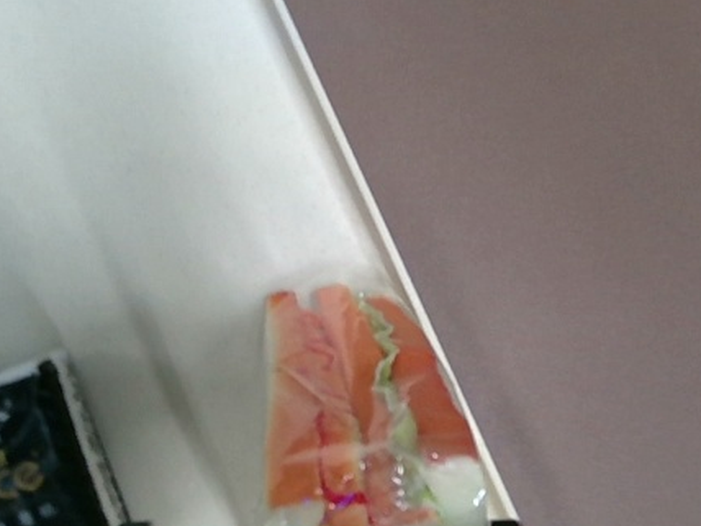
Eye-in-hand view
Question: Find the distance between point (153, 467) and the camera. No need to be exact.
Answer: 218 millimetres

Question: Quick one: depth of point (367, 179)? No need to be exact.
Answer: 241 millimetres

Question: Say the depth of point (76, 317). No need to be exact.
Answer: 221 millimetres

Question: Checking: how far is point (118, 163) from point (153, 467)? No need to be exact.
Answer: 108 millimetres

Question: Point (100, 415) is how far from the camera? No need to be exact.
Answer: 217 millimetres

